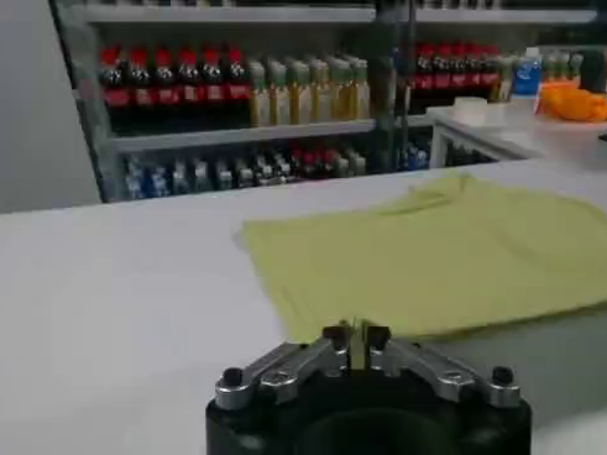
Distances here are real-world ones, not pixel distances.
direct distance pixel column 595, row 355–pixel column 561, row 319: 4.9 centimetres
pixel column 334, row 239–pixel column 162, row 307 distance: 22.9 centimetres
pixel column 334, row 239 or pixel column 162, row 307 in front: pixel column 162, row 307
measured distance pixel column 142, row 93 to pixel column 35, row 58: 68.7 centimetres
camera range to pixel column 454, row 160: 158.5 centimetres
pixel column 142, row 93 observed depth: 125.1 centimetres
